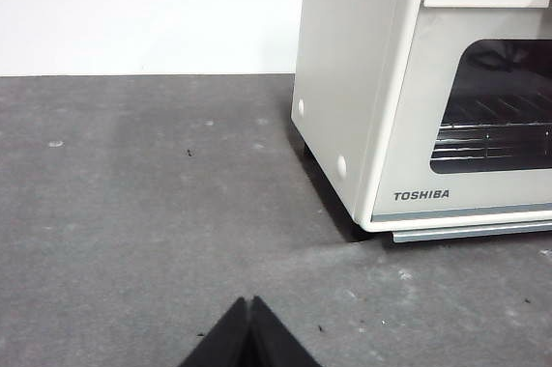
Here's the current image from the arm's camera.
[request] Give the two-axis move, ignoring depth, that centers the gripper on the toaster oven located at (x=421, y=105). Use centimetres. Positive means right and up.
[reply] [10.2, 3.3]
[request] Along the line the hand is pointing, how far ahead of the fingertips does the toaster oven located at (x=421, y=105) lie (centimetres)?
[reply] 16.4
